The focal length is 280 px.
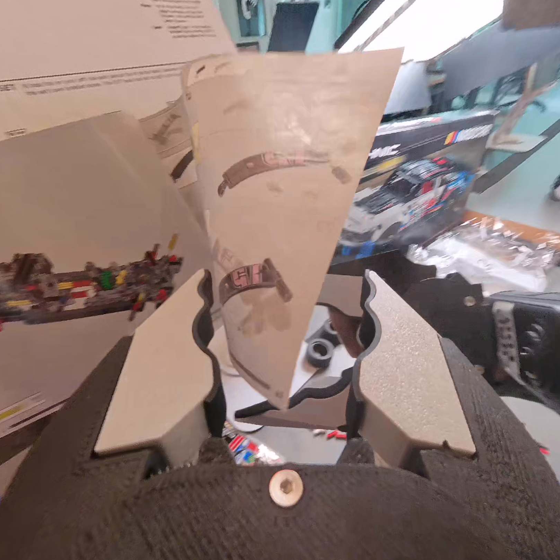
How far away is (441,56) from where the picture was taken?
51.7cm

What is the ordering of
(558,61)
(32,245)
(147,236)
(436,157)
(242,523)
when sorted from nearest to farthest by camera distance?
1. (242,523)
2. (32,245)
3. (147,236)
4. (436,157)
5. (558,61)

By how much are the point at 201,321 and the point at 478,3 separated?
54.1 cm

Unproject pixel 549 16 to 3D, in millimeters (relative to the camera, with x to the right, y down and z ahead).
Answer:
(261, -252, 280)

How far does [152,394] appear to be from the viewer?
0.070m

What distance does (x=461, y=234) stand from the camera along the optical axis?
1.974 ft

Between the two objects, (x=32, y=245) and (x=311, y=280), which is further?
(x=32, y=245)

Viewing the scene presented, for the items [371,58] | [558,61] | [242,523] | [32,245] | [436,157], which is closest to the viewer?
[242,523]

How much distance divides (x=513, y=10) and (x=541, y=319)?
0.339 m

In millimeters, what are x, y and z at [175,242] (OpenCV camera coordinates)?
(-100, -34, 274)

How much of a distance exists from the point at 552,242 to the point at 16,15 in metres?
0.802

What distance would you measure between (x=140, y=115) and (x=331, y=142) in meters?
0.244

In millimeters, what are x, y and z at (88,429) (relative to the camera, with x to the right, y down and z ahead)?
(-43, 34, 62)

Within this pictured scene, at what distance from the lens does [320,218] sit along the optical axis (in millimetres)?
105

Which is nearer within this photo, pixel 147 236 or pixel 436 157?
pixel 147 236

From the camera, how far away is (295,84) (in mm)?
107

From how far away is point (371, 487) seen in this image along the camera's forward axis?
4.7cm

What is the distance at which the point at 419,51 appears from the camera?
49.4 cm

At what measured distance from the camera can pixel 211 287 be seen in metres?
0.124

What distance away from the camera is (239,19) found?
4306 mm

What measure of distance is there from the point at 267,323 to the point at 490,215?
71.3 cm

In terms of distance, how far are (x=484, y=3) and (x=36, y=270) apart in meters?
0.595
